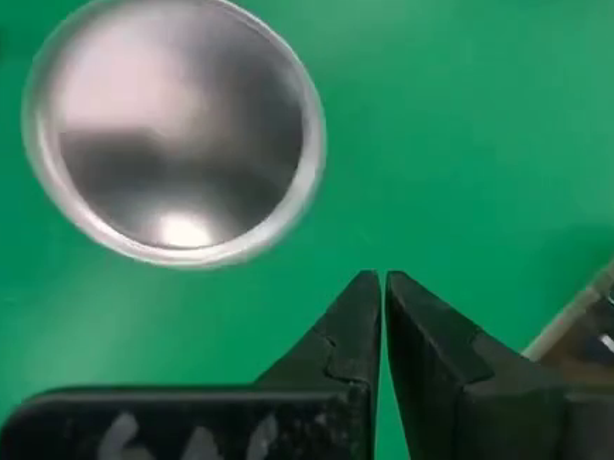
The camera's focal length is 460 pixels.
How far ahead of your fingertips is the spot seen at column 174, row 123, counting only the way the gripper faces (inches)? Reply in plain English.
About 0.7 in along the axis.
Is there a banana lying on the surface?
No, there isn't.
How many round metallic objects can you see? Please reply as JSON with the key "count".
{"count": 1}
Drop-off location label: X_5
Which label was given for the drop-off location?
X_5
How far laterally do the gripper fingers have to travel to be aligned with the spot seen at column 174, row 123 (inches)? Reply in plain English.
That's 2.0 in to the left.
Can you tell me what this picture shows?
A black gripper is over a green surface with a round, shiny silver object at the upper left and part of a brownish object at the right edge.
